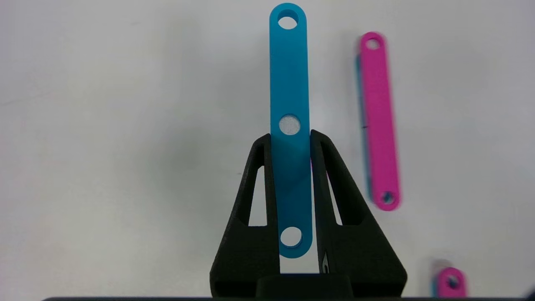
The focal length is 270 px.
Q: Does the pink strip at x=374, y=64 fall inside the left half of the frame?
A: no
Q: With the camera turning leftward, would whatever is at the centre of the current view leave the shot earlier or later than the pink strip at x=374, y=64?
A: later
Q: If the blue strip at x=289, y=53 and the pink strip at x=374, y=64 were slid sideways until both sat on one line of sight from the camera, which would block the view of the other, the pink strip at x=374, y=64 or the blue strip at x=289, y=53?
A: the blue strip
